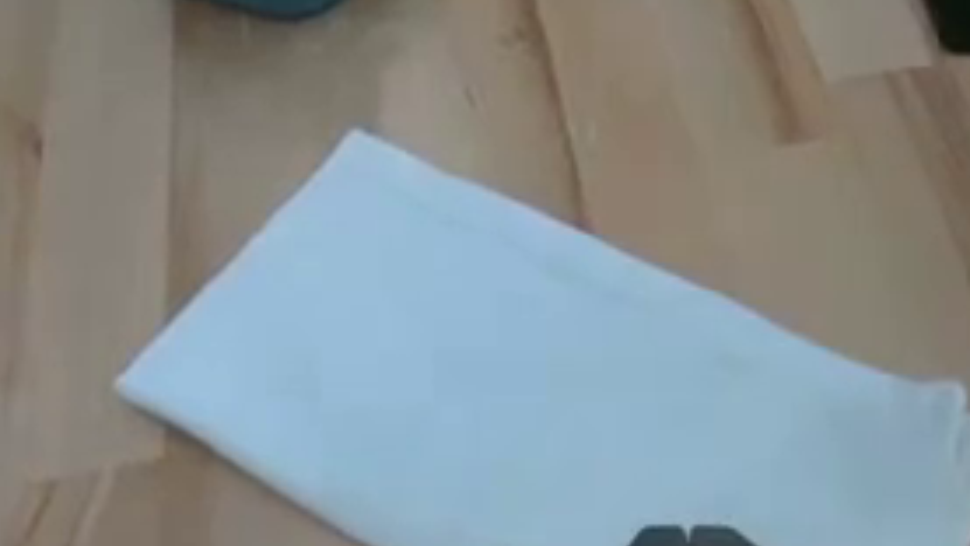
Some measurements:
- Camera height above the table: 11.5 in
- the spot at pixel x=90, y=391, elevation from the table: 0.0 in
